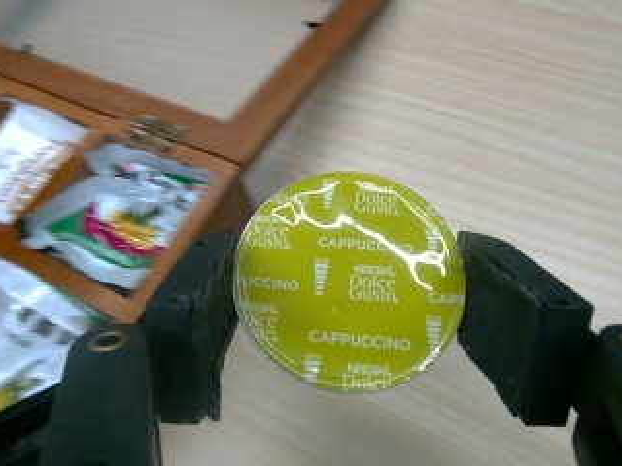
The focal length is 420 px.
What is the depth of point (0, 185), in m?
0.183
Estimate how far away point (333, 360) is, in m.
0.085
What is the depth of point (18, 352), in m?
0.149
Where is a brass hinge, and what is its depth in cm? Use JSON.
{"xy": [152, 131], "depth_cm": 17.6}
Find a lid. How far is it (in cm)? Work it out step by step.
Pixel: (350, 280)
Edge pixels: (236, 282), (463, 282)
Size in pixels = 463 − 236 = 227 px
Actual size ≈ 4.6 cm
Depth = focal length × actual size ÷ size in pixels = 420 × 4.6 ÷ 227 = 8.5 cm
